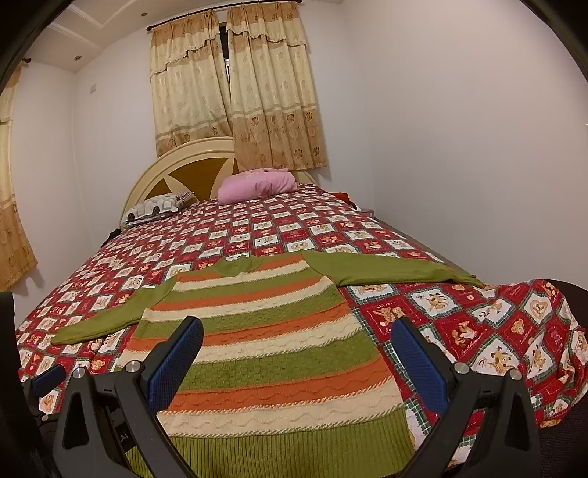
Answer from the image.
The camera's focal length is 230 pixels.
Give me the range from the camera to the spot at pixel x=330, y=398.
About 8.7 in.

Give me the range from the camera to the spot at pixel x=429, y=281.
About 16.0 in.

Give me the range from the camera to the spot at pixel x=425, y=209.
About 57.3 in.

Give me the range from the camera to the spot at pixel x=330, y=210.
About 38.3 in.

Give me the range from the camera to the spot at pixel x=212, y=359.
About 11.3 in.

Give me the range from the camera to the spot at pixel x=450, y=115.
About 36.1 in.

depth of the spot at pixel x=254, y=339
About 12.7 in.

